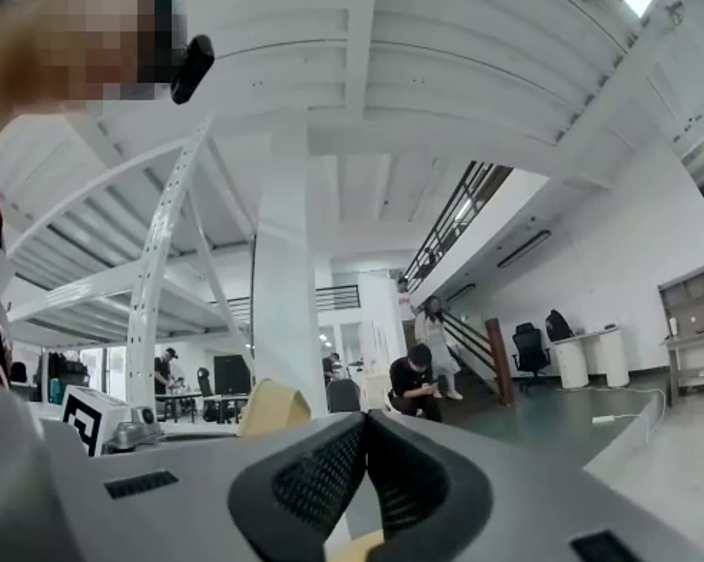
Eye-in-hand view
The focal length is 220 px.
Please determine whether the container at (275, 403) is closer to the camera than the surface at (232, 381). Yes.
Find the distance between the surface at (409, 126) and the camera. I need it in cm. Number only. 141.7
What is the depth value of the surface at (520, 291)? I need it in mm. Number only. 3488
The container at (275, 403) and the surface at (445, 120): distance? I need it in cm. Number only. 208.6
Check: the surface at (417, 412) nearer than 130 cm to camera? No.
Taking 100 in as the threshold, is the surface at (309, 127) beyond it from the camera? No.
